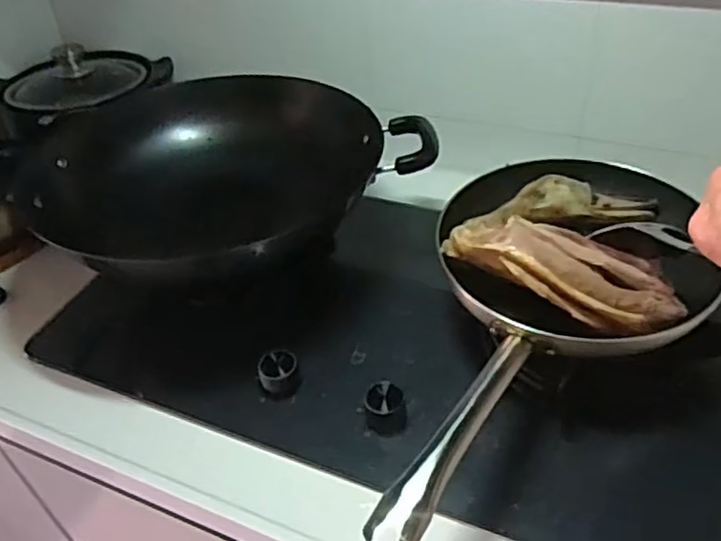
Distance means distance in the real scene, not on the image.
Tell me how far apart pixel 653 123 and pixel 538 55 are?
0.17 meters

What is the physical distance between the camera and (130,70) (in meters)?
1.05

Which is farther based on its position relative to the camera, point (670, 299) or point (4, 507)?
point (4, 507)

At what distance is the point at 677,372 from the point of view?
2.119 feet

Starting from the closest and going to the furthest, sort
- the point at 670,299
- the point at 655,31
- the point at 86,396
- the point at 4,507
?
the point at 670,299 → the point at 86,396 → the point at 655,31 → the point at 4,507

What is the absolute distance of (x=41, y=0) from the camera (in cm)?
109.7

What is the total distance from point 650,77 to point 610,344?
0.42 meters

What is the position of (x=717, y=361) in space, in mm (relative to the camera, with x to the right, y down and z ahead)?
(342, 87, 639)

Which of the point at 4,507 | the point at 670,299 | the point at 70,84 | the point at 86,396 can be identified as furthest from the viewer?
the point at 4,507

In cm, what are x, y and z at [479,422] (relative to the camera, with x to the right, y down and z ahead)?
(9.2, 11.7, 51.4)

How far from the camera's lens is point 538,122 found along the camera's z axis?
91.0 centimetres

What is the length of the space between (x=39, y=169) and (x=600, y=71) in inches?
27.58

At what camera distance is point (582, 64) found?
0.86 metres

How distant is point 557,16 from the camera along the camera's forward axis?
0.85 meters

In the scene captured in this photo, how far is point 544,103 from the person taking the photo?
89.8cm

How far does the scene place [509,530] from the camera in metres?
0.57

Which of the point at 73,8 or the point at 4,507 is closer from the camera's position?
the point at 73,8

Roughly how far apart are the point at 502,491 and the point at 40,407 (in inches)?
19.08

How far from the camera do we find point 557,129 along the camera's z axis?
90.3 centimetres

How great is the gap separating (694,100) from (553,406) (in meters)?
0.45

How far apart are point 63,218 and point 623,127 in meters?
0.72

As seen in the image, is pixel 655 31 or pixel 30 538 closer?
pixel 655 31

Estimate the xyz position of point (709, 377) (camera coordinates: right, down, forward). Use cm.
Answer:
(33.2, 10.2, 63.5)
